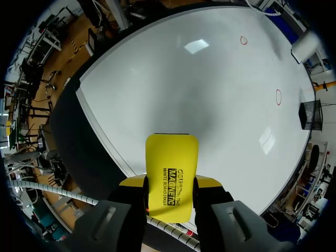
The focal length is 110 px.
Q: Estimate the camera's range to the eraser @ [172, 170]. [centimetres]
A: 8.8 centimeters
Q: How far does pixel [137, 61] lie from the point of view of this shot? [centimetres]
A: 16.6 centimeters
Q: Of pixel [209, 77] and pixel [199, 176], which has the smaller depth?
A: Pixel [199, 176]
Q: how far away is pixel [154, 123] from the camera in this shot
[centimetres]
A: 16.8 centimeters
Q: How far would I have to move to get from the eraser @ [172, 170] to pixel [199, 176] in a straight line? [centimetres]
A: 2.8 centimeters
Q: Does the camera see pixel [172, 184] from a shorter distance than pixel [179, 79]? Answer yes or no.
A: Yes
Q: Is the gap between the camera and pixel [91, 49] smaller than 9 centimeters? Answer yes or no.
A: No
